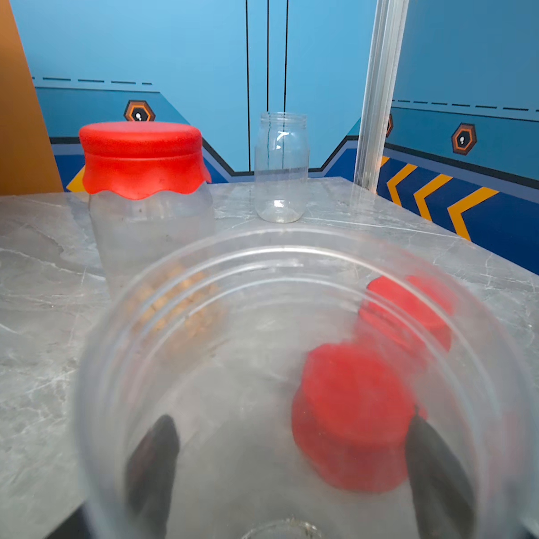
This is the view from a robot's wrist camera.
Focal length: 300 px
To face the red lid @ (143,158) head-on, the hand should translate 3.1 in to the left and 2.5 in up.
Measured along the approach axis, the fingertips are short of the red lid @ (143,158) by 3.9 in.
